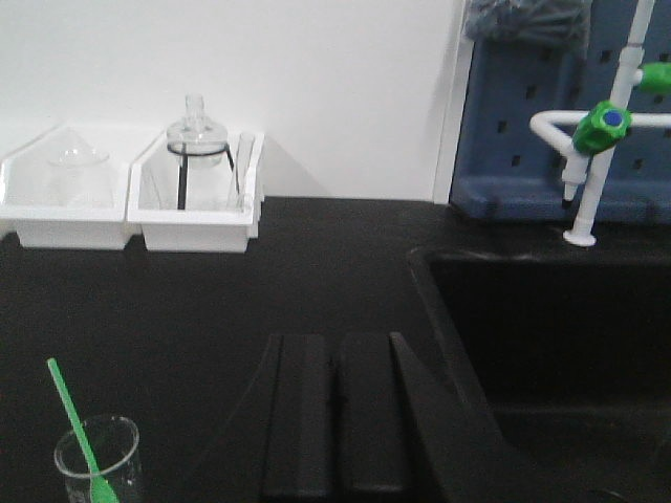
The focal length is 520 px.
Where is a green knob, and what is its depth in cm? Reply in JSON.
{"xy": [602, 128], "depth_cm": 48.9}
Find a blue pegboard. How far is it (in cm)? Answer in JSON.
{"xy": [506, 172], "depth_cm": 85.1}
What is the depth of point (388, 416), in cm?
9.0
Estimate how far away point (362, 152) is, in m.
0.856
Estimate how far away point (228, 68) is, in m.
0.788
